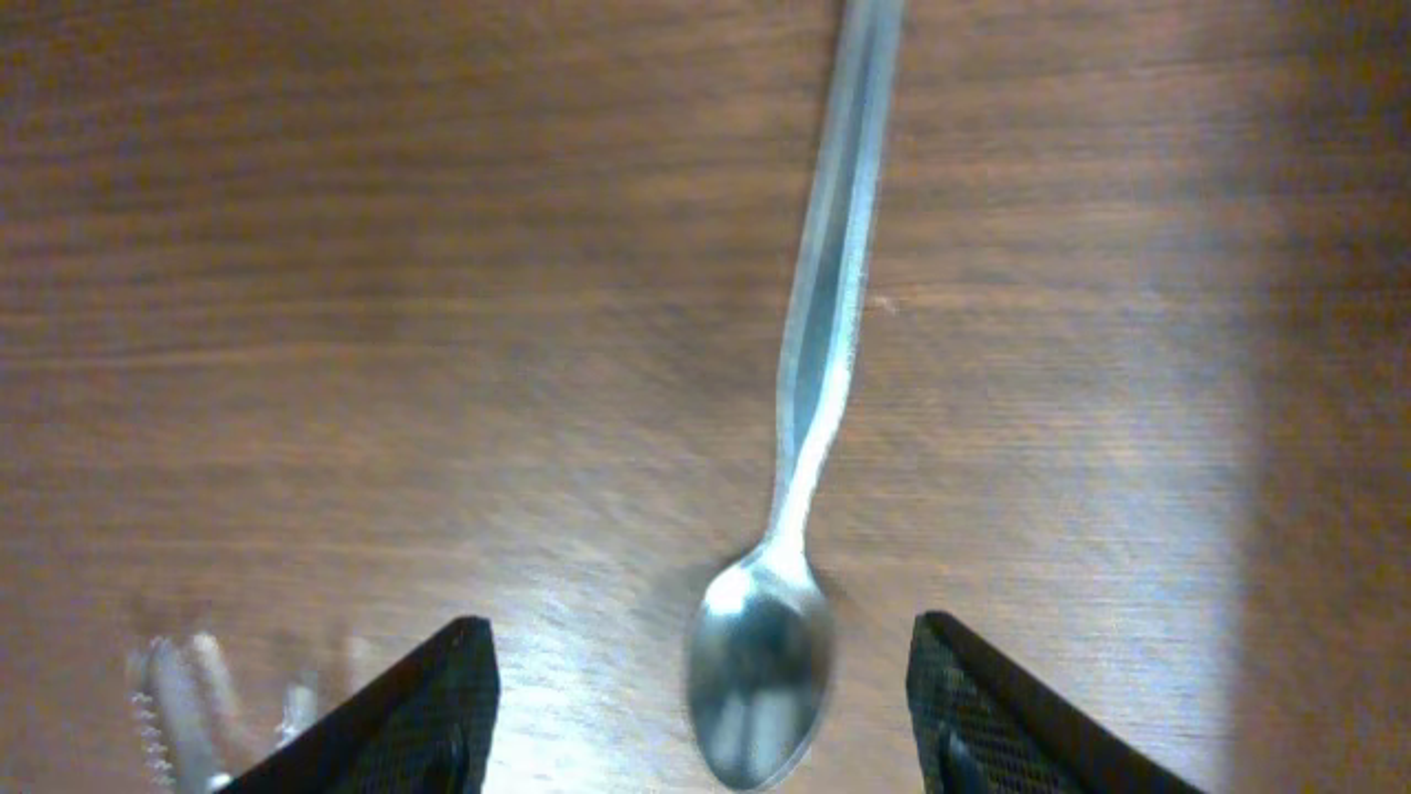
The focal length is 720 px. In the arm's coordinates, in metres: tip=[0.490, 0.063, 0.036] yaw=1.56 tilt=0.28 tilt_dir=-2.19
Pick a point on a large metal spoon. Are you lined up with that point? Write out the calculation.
Large metal spoon: pixel (761, 636)
Where the gripper would land: (753, 516)
Error right in the picture ≈ 0.002 m
Error up in the picture ≈ -0.025 m
Picture right, in the arm's axes = (cos(yaw), sin(yaw)) = (cos(1.56), sin(1.56)) = (0.011, 1.000)
Picture up, in the arm's axes = (-sin(yaw), cos(yaw)) = (-1.000, 0.011)
Move = error right × picture right + error up × picture up = 0.002 × (0.011, 1.000) + (-0.025) × (-1.000, 0.011) = (0.025, 0.002) m
New position = tip + move = (0.490, 0.063) + (0.025, 0.002) = (0.515, 0.065) m
Length of the move = √(0.025² + 0.002²) = 0.025 m
Lined up (within 0.02 m)? 0.025 ≥ 0.02, so no
